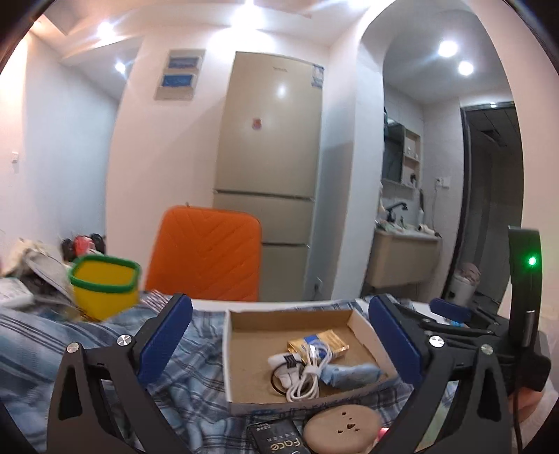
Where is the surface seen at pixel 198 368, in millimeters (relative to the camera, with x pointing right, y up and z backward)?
(-109, -183, -234)

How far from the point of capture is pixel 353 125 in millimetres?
1187

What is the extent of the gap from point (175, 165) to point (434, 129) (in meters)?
2.514

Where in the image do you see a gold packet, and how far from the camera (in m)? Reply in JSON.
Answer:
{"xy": [321, 344], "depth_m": 0.294}

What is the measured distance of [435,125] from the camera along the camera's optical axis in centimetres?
162.3

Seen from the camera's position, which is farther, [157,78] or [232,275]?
[157,78]

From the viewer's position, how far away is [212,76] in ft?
4.166

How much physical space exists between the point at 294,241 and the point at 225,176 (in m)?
0.486

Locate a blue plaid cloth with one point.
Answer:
(70, 331)

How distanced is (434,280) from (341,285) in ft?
3.768

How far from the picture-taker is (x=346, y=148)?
1277mm

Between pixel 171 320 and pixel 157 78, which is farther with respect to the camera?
pixel 157 78

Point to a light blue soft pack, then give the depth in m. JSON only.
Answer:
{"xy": [353, 372], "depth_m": 0.223}

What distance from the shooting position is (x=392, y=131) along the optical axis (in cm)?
165.0

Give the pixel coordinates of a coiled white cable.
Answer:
(307, 377)

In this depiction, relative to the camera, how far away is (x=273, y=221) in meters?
1.083

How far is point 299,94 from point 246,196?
0.630 m

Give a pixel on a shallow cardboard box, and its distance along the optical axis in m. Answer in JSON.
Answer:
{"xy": [226, 353], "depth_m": 0.237}

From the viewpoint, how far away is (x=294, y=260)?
115.3cm

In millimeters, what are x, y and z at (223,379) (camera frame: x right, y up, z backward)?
(-74, -197, -233)

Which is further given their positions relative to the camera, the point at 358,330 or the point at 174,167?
the point at 174,167

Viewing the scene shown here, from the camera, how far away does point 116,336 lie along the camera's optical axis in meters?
0.188
